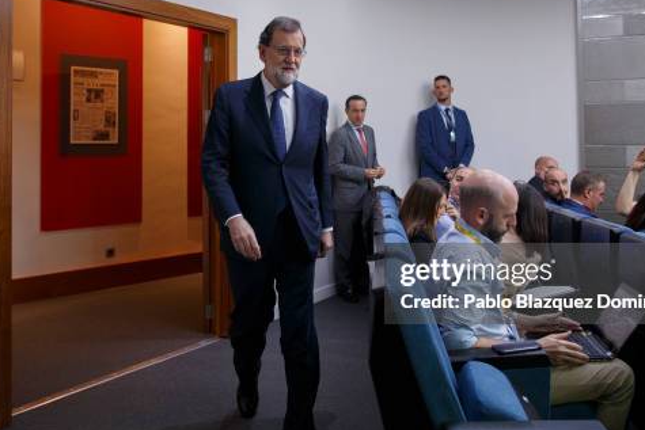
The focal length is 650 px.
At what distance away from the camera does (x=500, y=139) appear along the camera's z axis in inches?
239

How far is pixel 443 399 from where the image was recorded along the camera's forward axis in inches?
57.0

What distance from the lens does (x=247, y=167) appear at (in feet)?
7.44

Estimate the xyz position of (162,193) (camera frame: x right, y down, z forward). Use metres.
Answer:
(-1.45, -0.20, 5.89)

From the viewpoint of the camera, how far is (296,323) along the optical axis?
7.32 ft

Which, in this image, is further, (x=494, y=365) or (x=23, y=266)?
(x=23, y=266)

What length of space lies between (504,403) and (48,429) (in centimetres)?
193

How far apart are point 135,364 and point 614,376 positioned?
2356mm

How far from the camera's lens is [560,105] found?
597cm

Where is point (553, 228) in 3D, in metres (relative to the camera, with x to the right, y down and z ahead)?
(1.19, 0.07, 3.41)

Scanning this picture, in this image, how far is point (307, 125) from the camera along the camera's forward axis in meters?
2.32

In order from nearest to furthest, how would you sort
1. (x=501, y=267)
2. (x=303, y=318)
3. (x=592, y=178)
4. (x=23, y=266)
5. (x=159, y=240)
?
(x=303, y=318)
(x=501, y=267)
(x=592, y=178)
(x=23, y=266)
(x=159, y=240)

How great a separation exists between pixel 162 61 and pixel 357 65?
5.86 feet

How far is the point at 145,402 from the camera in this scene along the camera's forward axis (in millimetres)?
2886

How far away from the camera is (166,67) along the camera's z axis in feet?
19.0

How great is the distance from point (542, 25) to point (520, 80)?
21.2 inches

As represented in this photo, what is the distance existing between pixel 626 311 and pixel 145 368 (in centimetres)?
225

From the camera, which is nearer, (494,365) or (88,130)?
(494,365)

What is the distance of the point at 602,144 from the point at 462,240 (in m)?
4.59

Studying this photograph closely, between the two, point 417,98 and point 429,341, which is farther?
point 417,98

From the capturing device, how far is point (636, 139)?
5.74 m

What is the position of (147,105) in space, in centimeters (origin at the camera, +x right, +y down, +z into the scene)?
(-154, -97, 568)

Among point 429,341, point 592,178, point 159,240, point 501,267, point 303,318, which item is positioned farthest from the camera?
point 159,240
